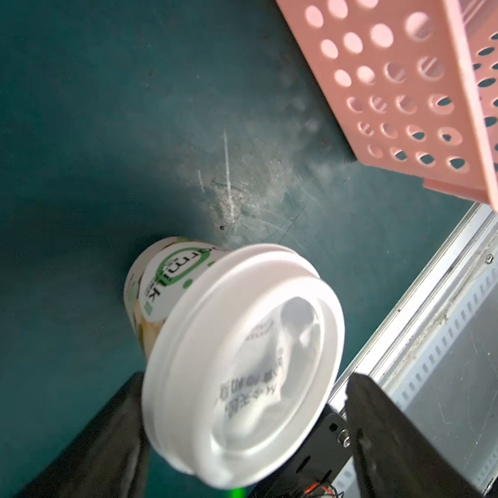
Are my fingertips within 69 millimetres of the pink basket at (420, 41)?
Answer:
No.
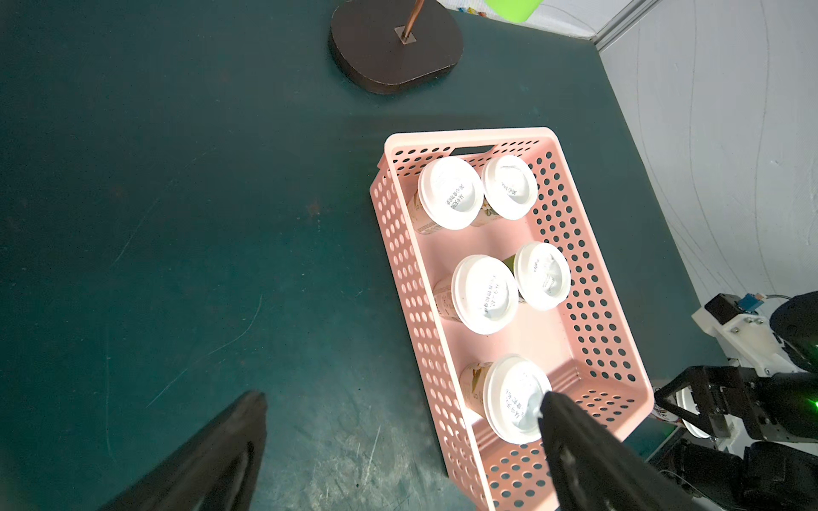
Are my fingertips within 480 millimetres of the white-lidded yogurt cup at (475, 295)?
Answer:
Yes.
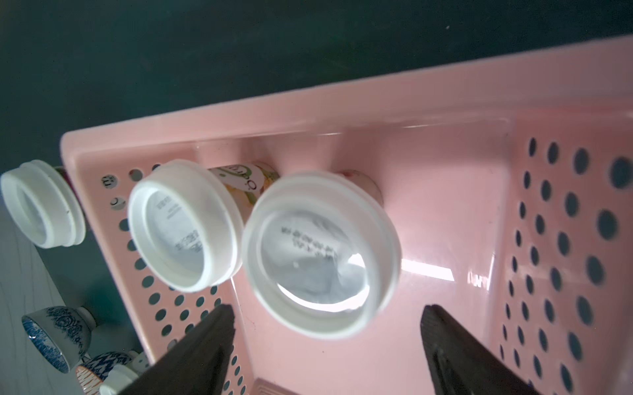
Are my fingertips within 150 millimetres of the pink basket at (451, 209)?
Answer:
Yes.
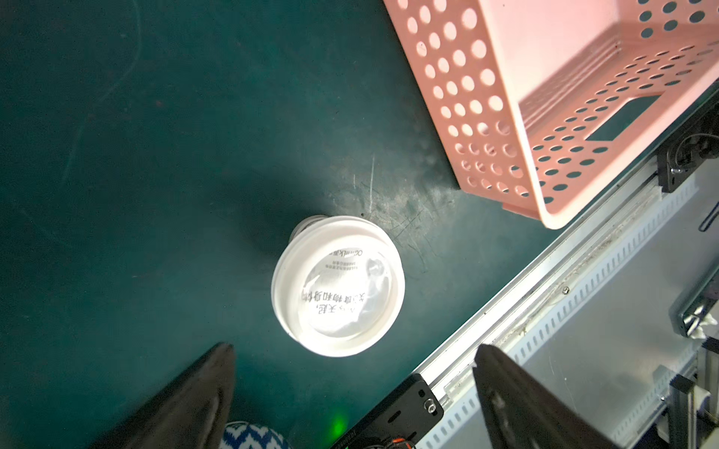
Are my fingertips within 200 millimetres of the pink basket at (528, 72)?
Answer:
No.
